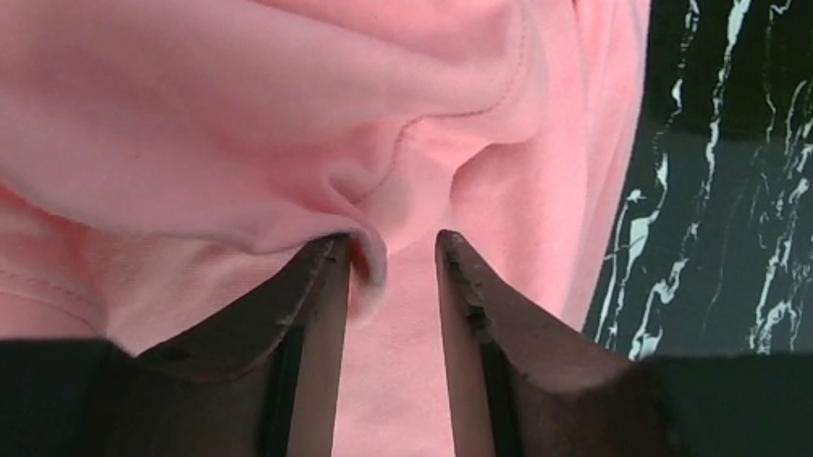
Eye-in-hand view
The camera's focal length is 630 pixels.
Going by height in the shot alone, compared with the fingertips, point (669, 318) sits lower.
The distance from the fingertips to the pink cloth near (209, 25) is 0.066 metres.
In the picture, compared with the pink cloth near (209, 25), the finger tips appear lower.
